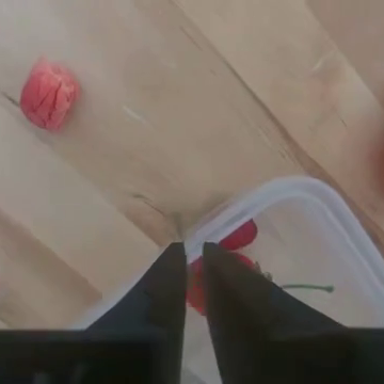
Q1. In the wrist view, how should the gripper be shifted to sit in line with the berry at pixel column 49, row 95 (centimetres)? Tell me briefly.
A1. Approximately 6.1 cm to the left and 4.3 cm up.

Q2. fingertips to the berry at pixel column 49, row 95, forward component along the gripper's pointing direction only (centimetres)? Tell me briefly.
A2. Roughly 5.9 cm ahead of the tips.

